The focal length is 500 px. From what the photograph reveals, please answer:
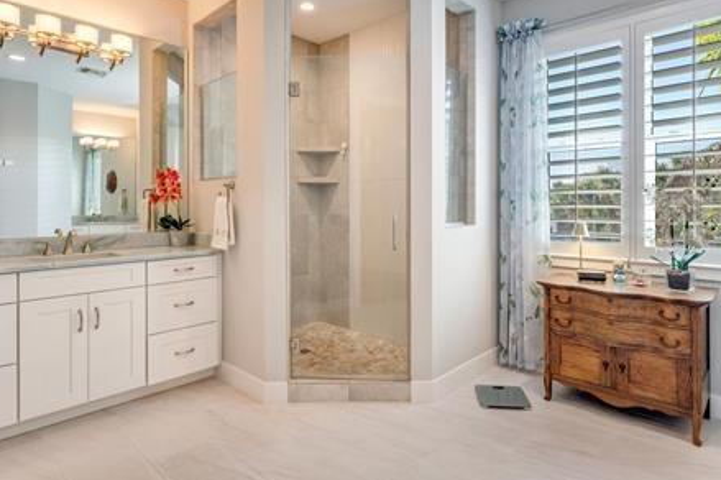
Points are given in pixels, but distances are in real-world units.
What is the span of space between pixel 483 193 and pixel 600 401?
4.96 feet

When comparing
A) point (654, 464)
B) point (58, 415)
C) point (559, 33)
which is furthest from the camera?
point (559, 33)

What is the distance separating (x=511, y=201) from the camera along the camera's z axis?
3.54m

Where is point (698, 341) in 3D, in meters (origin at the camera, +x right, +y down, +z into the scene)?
(1.72, 0.51, 2.54)

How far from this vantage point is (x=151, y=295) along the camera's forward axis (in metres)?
3.08

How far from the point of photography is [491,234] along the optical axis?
3656 millimetres

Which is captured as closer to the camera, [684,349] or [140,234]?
[684,349]

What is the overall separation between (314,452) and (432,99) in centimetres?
208

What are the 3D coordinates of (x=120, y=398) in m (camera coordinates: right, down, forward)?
(-1.44, 0.94, 3.07)

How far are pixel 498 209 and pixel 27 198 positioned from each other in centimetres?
310

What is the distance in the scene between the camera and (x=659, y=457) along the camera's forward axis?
2.43 metres

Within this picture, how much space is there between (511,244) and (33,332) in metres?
2.95

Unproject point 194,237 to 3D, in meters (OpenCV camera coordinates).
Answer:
(-1.23, -0.03, 3.71)

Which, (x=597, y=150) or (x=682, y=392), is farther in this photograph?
(x=597, y=150)

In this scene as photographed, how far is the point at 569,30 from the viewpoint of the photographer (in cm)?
326

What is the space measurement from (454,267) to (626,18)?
74.9 inches

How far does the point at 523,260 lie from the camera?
3.50 meters

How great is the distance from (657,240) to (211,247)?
2.89m

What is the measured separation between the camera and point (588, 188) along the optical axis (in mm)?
3254

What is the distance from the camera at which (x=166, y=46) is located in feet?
11.6

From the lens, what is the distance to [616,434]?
2.66 m

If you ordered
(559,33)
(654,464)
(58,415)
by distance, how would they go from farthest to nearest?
(559,33), (58,415), (654,464)
